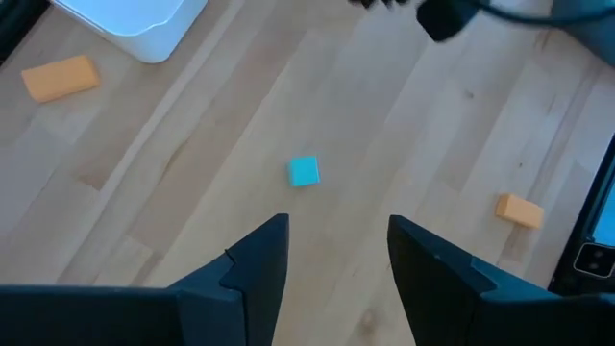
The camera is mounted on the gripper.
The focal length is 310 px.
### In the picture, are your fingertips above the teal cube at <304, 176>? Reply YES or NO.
NO.

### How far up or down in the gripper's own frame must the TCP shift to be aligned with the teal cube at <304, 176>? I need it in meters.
It's 0.065 m down in the gripper's frame.

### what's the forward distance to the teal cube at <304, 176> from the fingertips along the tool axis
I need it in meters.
Roughly 0.235 m.

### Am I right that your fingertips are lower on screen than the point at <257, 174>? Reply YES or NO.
YES.

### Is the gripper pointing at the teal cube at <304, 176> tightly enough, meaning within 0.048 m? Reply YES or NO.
NO

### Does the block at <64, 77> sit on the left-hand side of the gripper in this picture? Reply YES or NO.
YES

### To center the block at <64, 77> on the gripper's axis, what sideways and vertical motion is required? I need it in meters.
Move 0.268 m left and 0.043 m up.

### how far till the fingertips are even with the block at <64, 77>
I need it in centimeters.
Still 24.0 cm.

